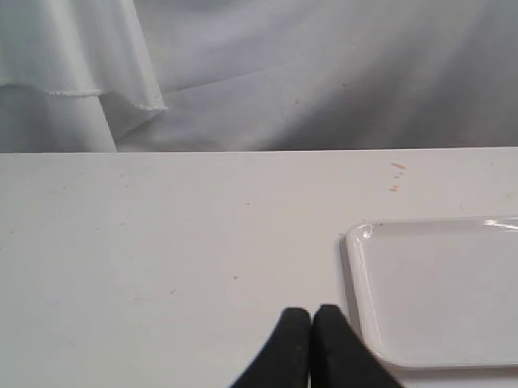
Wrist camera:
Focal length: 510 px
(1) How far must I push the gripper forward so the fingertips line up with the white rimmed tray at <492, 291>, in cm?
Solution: 28.4 centimetres.
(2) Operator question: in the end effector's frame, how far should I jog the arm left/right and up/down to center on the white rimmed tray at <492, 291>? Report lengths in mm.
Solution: 154 millimetres to the right, 131 millimetres down.
